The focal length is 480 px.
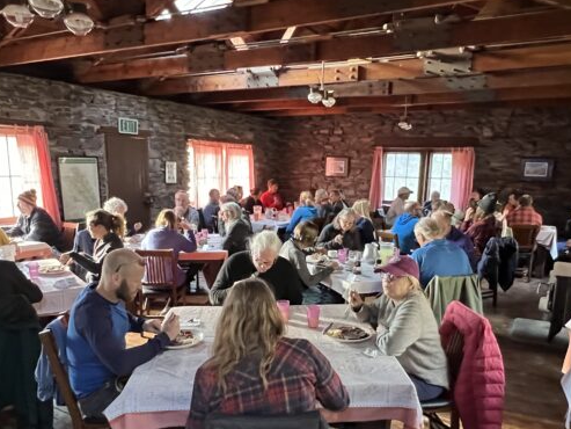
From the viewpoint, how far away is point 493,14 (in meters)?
4.10

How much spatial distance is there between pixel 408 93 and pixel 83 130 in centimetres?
475

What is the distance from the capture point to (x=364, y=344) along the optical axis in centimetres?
228

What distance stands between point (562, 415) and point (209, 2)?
6363 mm

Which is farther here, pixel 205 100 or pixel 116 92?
pixel 205 100

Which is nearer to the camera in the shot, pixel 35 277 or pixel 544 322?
pixel 35 277

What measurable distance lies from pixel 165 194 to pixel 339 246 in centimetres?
433

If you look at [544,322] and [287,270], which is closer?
[287,270]

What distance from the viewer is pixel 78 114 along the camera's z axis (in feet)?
22.7

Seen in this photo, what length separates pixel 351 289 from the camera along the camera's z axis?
8.93ft

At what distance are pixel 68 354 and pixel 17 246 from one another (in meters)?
3.07

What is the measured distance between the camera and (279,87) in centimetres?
791

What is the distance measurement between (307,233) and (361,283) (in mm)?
743

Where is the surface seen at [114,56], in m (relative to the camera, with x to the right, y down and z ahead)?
(-2.16, -1.95, 6.33)

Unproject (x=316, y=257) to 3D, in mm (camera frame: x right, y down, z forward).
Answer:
(278, 406, 4245)

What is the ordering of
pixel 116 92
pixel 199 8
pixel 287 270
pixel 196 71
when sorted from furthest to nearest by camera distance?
pixel 116 92, pixel 196 71, pixel 199 8, pixel 287 270

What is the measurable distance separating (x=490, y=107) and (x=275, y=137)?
4.54 m

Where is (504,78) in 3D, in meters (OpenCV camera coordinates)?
(2.89, -1.75, 6.55)

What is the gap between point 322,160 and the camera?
435 inches

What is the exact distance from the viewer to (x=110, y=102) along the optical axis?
7363 mm

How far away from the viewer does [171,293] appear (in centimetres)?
456

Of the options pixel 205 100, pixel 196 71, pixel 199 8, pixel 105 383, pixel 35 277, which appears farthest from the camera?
pixel 205 100

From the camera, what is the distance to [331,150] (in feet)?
35.9
